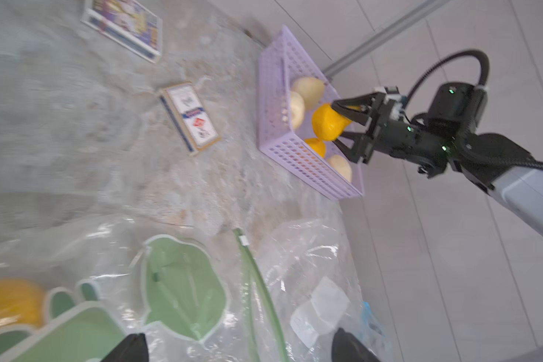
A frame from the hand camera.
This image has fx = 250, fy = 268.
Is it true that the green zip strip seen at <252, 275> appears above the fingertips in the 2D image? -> Yes.
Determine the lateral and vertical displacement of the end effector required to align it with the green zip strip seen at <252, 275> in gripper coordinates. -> Right: 1.6 cm; down: 17.7 cm.
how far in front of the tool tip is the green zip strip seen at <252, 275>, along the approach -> About 22.4 cm.
